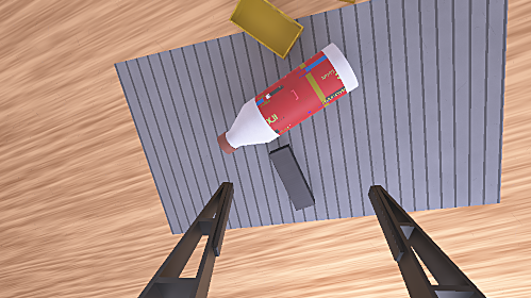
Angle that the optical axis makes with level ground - 71 deg
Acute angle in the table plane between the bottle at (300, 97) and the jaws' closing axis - 35 deg
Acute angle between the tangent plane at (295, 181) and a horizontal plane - 0 deg
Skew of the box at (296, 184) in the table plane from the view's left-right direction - 64 deg
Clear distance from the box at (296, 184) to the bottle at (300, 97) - 2.2cm
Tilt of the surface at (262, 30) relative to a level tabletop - 0 deg
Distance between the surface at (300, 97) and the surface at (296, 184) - 13.8cm
